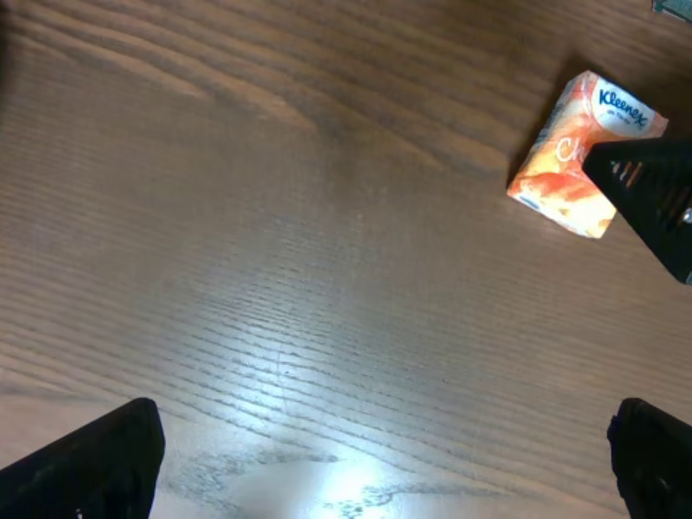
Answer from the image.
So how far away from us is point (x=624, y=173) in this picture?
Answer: Maybe 21.1 cm.
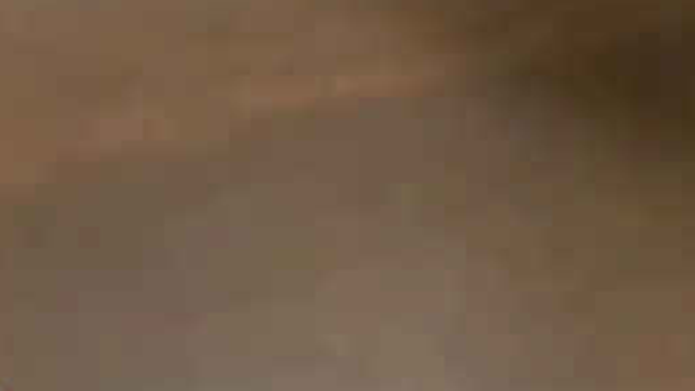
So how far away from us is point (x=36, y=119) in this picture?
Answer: Maybe 48.8 cm.
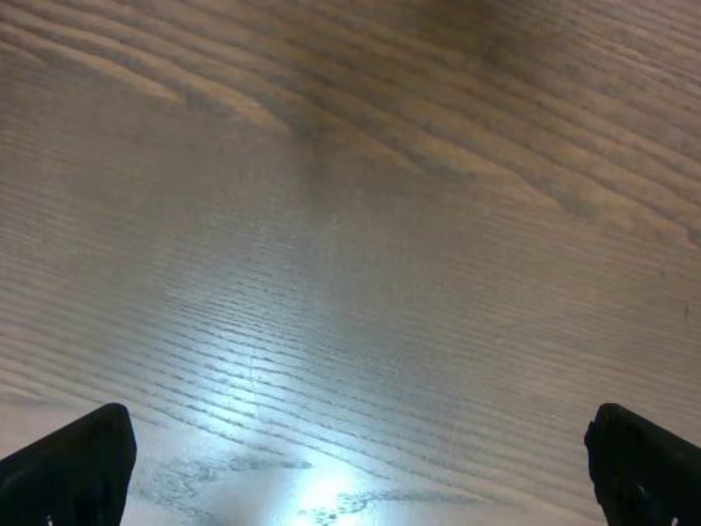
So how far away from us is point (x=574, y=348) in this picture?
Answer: Maybe 28.2 cm.
